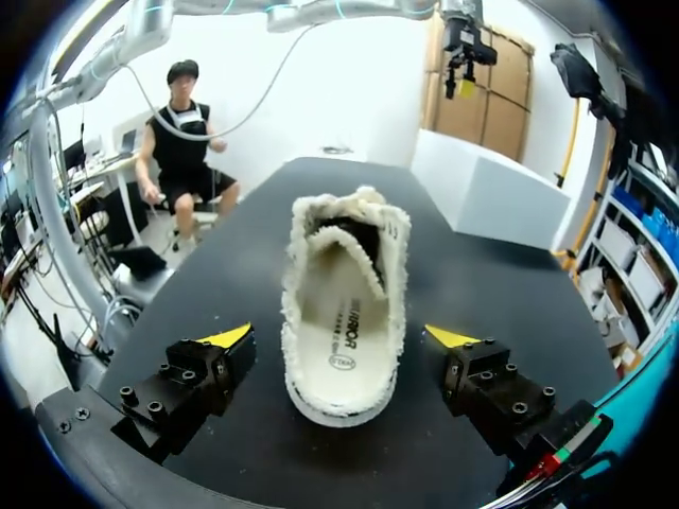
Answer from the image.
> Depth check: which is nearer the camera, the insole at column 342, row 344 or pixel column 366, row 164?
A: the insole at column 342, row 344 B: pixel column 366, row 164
A
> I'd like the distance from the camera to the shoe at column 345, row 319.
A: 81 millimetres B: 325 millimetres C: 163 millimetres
C
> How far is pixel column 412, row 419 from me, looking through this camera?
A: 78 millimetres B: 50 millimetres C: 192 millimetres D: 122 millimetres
D
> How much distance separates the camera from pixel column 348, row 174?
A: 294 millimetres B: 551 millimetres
B
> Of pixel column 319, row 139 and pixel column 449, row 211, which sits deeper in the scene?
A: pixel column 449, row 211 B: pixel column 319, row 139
B
